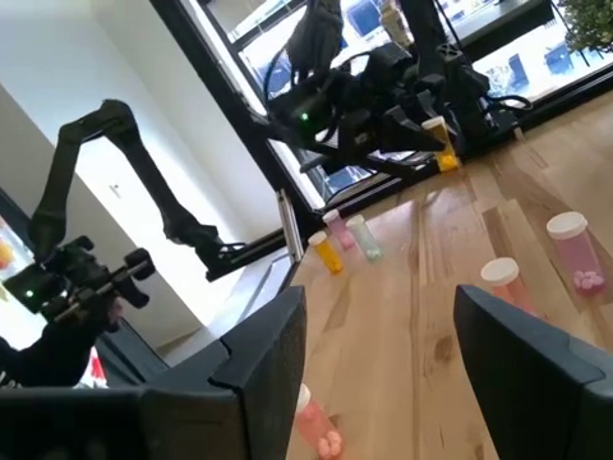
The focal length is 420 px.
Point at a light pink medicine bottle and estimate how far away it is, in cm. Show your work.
Location: (316, 427)
Edges: (300, 434), (325, 417)
Apparent span = √((325 − 300)² + (434 − 417)²) = 30 px
Real span ≈ 2.2 cm
Distance = focal length × real span ÷ apparent span = 420 × 2.2 ÷ 30 = 30.8 cm
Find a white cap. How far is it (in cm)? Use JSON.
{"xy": [567, 224], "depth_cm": 30.9}
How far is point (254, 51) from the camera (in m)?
3.566
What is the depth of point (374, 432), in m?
0.319
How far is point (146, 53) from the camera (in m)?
3.322
